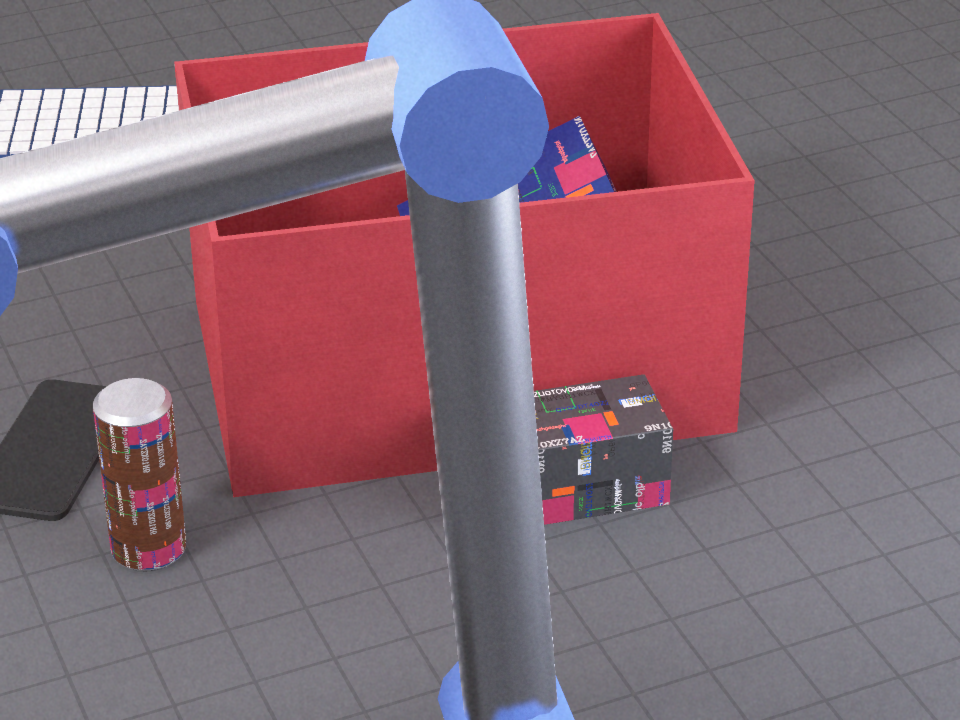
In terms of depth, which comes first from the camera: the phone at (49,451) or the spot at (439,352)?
The spot at (439,352)

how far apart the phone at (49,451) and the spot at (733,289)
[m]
0.52 metres

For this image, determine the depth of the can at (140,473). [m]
1.62 metres

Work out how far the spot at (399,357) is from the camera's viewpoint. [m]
1.70 metres

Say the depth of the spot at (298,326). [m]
1.67 metres

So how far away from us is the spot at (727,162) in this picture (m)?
1.72 metres

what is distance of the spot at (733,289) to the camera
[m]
1.72 metres

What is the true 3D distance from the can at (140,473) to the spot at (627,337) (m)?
0.37 metres

